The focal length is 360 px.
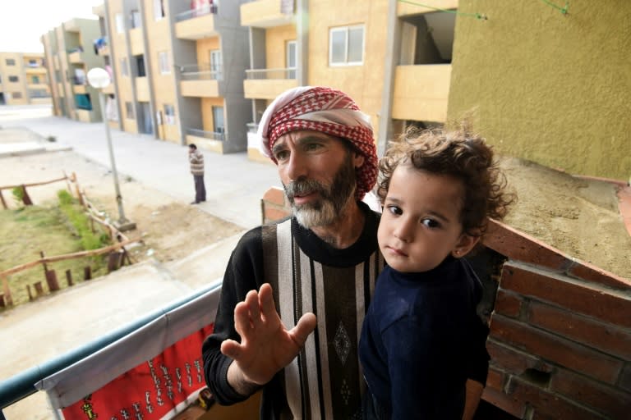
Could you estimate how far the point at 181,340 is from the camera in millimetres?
2039

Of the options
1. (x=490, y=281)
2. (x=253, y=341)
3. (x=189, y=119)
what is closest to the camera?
(x=253, y=341)

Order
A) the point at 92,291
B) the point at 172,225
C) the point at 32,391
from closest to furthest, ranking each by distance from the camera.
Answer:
the point at 32,391 → the point at 92,291 → the point at 172,225

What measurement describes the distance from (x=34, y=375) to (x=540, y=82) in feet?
10.4

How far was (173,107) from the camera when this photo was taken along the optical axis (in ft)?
71.1

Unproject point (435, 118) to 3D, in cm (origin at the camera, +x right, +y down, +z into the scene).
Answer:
(352, -268, 1049)

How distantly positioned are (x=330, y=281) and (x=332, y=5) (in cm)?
1295

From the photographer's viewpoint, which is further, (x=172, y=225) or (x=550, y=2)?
(x=172, y=225)

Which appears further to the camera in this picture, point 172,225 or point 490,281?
point 172,225

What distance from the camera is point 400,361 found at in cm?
99

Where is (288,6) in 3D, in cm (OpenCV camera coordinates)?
(-102, -778, 1373)

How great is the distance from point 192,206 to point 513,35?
9.46 m

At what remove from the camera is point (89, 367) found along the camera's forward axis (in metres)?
1.52

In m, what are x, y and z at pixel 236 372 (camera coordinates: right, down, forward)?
(-0.28, 0.57, 1.25)

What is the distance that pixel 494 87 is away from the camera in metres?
2.62

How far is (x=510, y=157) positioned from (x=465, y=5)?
1.19 metres

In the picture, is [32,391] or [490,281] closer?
[32,391]

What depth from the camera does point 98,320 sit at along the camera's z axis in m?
5.39

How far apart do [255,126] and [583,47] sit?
15296mm

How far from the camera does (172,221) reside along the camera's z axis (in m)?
9.59

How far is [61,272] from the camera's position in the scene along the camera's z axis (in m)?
7.61

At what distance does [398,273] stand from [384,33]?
11589 mm

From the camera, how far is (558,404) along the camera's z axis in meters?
1.33
